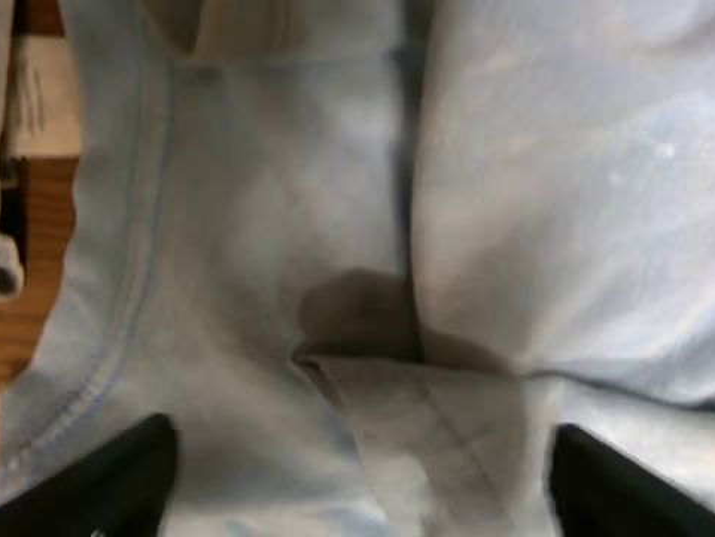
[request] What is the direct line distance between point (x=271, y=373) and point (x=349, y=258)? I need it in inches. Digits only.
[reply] 1.7
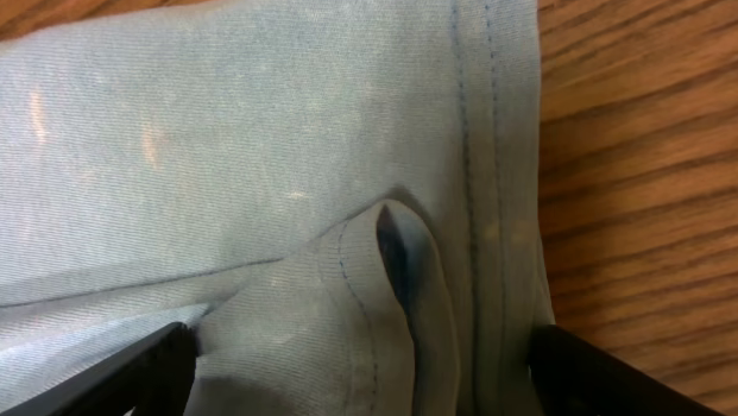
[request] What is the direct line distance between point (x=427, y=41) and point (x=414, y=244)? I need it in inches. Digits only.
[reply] 1.8
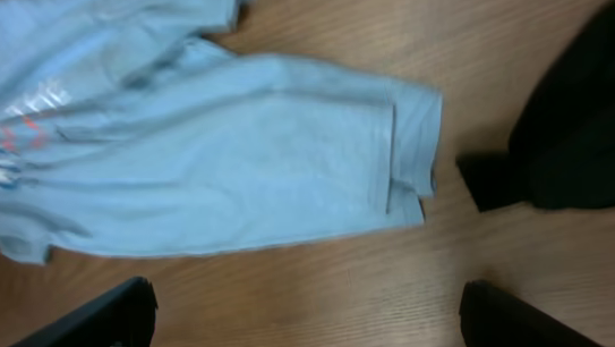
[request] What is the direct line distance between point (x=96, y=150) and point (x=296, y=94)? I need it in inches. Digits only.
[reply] 9.4
